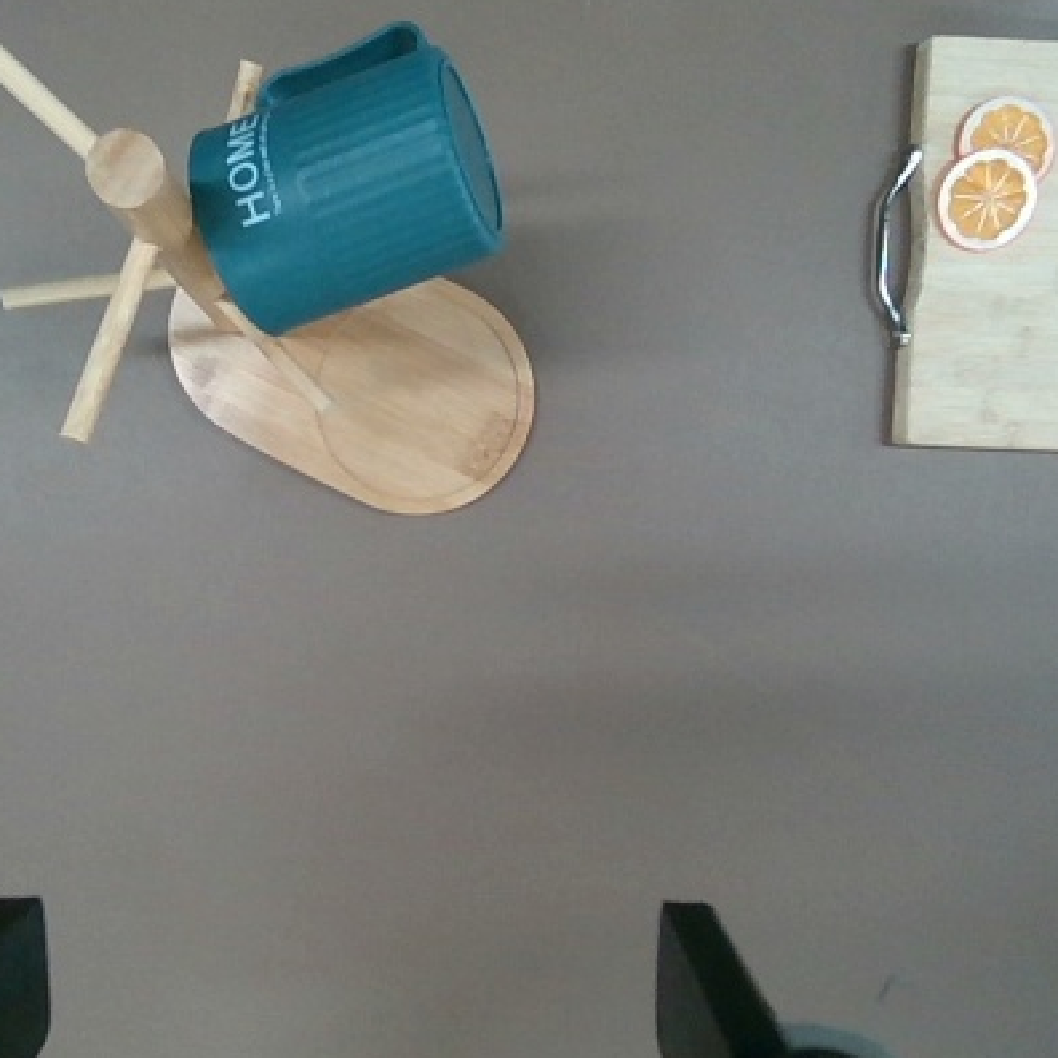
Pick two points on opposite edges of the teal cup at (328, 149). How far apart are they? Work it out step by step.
Physical size ≈ 9.0 cm
Opposite edges: (294, 68), (388, 292)
Apparent size = √((388 - 294)² + (292 - 68)²) = 243 px
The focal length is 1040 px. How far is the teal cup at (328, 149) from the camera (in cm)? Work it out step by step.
Distance from the camera = focal length × physical size / apparent size = 1040 × 9.0 / 243 = 38.5 cm
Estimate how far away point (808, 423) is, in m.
0.629
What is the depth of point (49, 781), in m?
0.623
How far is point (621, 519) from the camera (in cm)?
62.8
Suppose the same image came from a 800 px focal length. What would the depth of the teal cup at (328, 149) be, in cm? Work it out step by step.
Distance from the camera = focal length × physical size / apparent size = 800 × 9.0 / 243 = 29.6 cm
